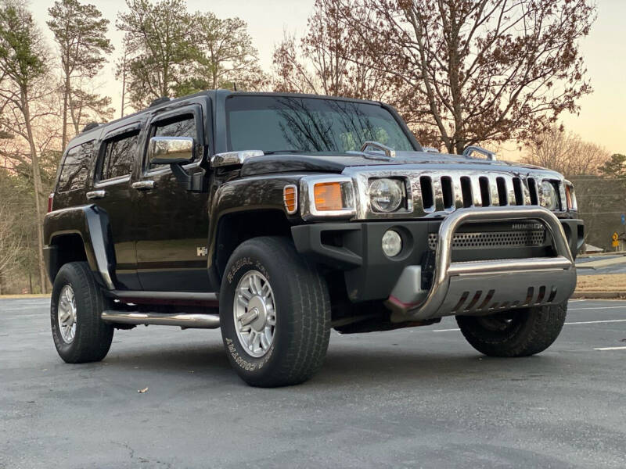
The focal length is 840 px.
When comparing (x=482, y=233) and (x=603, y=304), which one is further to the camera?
(x=603, y=304)

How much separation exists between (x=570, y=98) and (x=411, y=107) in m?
3.27

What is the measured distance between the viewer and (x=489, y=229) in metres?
5.39

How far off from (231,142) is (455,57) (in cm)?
1223

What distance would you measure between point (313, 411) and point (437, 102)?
1390 centimetres

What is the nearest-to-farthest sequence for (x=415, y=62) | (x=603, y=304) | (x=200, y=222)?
1. (x=200, y=222)
2. (x=603, y=304)
3. (x=415, y=62)

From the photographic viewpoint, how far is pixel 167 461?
12.0ft

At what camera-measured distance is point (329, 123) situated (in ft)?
22.3

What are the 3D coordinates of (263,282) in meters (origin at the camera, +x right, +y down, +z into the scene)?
(-0.33, 0.32, 5.53)

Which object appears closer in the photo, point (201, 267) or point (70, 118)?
point (201, 267)

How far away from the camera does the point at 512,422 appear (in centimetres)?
414

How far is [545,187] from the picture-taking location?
5.88 m

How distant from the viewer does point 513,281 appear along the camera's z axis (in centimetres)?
525

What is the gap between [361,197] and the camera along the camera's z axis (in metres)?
5.05

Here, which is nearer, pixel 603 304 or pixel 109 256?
pixel 109 256

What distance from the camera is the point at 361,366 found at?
259 inches

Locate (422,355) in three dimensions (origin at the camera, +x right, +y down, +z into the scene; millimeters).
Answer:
(944, 1046, 7238)

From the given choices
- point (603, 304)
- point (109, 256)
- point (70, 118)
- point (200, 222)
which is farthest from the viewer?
point (70, 118)

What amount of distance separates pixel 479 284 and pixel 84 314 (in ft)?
12.6

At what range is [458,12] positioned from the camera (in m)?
17.6

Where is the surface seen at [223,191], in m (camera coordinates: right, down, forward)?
(-0.62, -0.30, 5.77)

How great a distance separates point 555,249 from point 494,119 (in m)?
12.4

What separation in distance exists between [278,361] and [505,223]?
1.73 m
